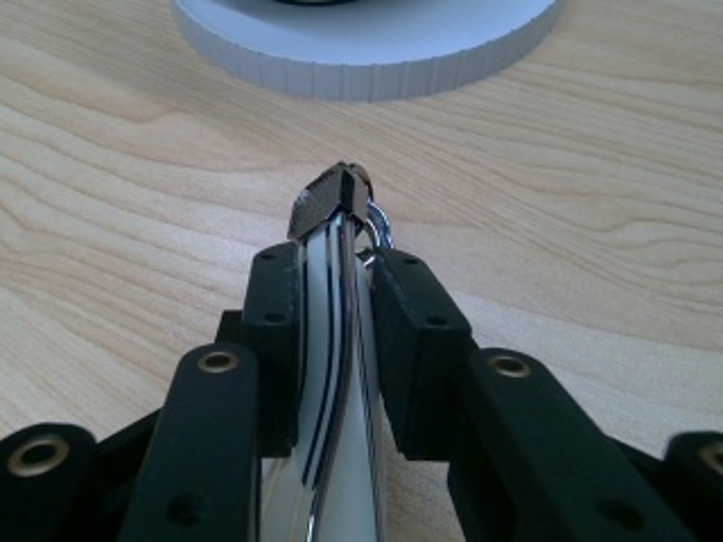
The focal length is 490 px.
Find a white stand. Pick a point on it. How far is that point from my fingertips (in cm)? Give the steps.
Where the fingertips would meet: at (333, 308), depth ≈ 11.2 cm
White stand: at (364, 50), depth ≈ 16.6 cm
Ahead = object depth - fingertip depth = 16.6 - 11.2 = 5.4 cm
Right of the fingertips ≈ 1.5 cm
Down from the fingertips ≈ -8.3 cm
Straight-line distance = √(ahead² + right² + down²) = √(5.4² + 1.5² + (-8.3)²) = 10.0 cm
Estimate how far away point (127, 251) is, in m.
0.148
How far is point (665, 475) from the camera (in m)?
0.060
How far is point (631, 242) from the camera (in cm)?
13.8
